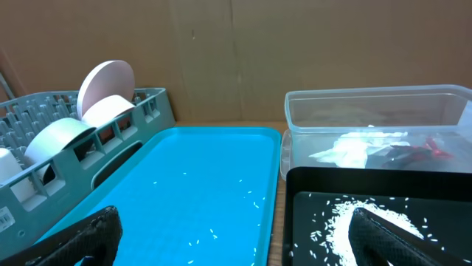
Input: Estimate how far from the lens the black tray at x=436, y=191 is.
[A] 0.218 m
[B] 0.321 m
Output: B
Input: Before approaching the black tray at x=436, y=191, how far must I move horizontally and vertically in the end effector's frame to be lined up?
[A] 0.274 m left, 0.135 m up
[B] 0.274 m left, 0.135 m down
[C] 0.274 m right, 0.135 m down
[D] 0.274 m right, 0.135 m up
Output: C
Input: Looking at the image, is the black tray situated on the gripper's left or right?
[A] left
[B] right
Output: B
